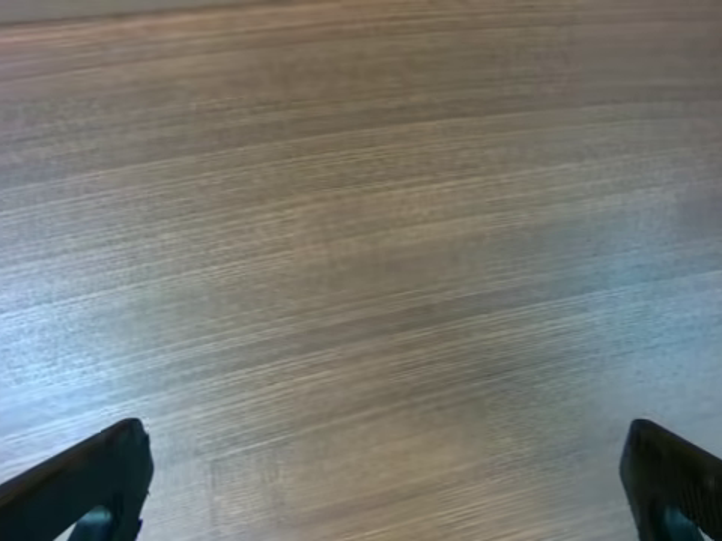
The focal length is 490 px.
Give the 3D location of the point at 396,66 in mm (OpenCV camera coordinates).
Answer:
(25, -140, 334)

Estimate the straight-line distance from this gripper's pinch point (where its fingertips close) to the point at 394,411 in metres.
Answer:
0.214

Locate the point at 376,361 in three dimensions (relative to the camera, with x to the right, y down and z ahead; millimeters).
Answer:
(10, 57, 305)

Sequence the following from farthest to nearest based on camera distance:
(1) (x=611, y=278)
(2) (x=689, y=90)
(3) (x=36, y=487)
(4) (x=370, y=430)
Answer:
(2) (x=689, y=90)
(1) (x=611, y=278)
(4) (x=370, y=430)
(3) (x=36, y=487)

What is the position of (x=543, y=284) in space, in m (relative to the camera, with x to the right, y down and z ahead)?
(0.123, 0.010, 0.322)

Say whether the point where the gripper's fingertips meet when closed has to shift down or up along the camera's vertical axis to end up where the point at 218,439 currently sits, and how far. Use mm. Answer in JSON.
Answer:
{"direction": "down", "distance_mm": 66}

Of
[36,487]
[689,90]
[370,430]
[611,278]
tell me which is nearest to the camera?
[36,487]

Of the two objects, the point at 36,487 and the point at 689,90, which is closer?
the point at 36,487

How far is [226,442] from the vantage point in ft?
0.955

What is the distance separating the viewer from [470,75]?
0.338 m

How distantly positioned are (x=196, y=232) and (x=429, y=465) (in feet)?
0.668

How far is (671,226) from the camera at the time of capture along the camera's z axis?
0.337 meters

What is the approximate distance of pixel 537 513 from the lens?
0.987 feet

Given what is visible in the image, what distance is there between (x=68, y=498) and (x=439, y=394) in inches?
9.98

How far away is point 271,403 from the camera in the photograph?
296 mm

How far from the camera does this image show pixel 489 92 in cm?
33.8

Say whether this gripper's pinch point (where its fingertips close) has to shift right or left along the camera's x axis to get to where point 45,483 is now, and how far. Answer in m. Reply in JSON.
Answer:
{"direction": "left", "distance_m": 0.049}

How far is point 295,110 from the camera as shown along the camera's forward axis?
32.3 cm

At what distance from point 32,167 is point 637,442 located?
343 millimetres

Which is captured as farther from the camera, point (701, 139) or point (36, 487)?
point (701, 139)

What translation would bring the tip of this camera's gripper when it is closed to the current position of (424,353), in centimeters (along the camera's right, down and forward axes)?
(3.6, 1.9, 21.3)

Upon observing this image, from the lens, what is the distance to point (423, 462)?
29.9cm

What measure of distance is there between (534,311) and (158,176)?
0.839ft

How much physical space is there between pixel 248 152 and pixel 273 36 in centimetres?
8.3

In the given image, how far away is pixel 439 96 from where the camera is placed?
1.095 ft

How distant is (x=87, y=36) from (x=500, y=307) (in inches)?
12.43

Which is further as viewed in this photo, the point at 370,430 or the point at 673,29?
the point at 673,29
